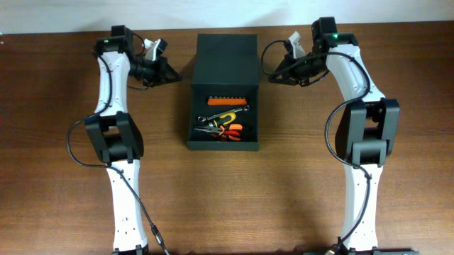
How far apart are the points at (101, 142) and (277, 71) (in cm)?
51.3
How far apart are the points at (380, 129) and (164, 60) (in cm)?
58.2
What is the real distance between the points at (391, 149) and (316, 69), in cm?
30.6
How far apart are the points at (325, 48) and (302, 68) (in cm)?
10.8
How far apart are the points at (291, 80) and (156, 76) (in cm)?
37.0
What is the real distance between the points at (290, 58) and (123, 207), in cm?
55.4
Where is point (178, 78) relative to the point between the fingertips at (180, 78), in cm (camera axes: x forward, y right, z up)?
-1.2, -0.5, -0.2
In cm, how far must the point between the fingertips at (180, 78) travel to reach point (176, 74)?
1.9
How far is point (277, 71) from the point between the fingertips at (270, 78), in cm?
3.3
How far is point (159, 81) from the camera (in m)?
0.923
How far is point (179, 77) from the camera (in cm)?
98.0
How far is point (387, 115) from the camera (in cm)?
59.2
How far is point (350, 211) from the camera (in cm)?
67.7
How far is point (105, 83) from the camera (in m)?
0.724
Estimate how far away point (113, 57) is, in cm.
75.8
